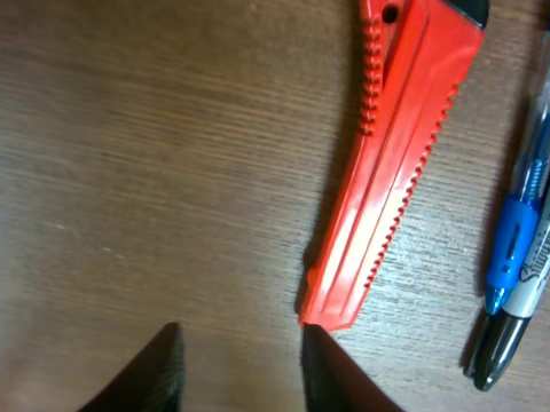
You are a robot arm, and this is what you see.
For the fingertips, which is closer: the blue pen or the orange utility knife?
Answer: The orange utility knife, it's closer.
